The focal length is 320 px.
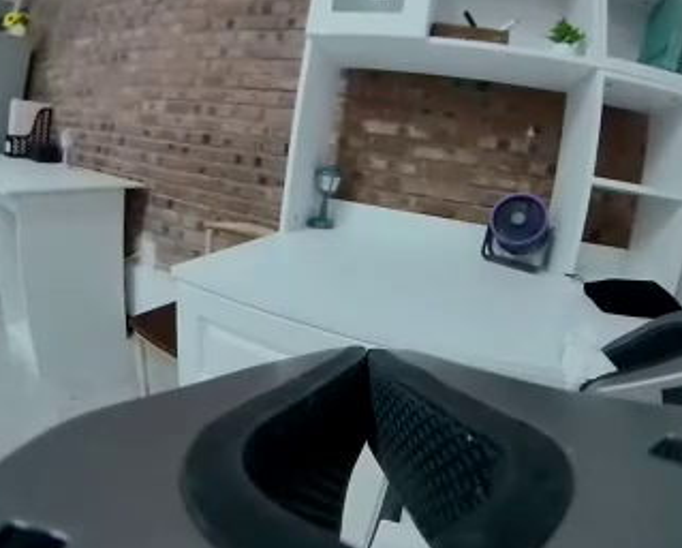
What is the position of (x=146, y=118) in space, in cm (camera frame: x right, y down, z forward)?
(-89.4, -65.0, 122.5)

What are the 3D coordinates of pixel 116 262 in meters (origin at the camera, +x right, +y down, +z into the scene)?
(-0.982, -0.009, 1.293)

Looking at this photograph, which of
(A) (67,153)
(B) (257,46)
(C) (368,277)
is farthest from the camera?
(A) (67,153)

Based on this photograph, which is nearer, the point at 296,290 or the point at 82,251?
the point at 296,290

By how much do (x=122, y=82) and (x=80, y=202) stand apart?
0.667 metres

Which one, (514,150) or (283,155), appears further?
(283,155)

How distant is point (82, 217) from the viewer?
1.066 m

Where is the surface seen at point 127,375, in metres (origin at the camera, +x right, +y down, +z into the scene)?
(-0.933, 0.485, 1.330)

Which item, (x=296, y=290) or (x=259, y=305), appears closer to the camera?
(x=259, y=305)

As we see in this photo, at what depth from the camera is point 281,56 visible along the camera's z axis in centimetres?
98.2

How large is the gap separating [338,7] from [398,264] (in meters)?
0.635

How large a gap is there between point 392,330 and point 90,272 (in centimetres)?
131.4

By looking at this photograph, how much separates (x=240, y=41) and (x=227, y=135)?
1.237 ft

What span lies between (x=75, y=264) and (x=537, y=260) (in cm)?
156.9

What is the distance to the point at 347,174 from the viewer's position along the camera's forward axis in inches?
40.79

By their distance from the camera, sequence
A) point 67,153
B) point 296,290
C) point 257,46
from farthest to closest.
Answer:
point 67,153
point 257,46
point 296,290

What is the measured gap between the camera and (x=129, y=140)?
1286 millimetres

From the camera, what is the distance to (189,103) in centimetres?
114.1

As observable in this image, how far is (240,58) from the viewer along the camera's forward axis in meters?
1.025

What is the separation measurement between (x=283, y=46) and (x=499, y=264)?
1.031 meters

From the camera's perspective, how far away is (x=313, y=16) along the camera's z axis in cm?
62.1

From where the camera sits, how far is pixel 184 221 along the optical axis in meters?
1.296

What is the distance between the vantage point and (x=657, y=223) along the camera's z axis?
0.629 m
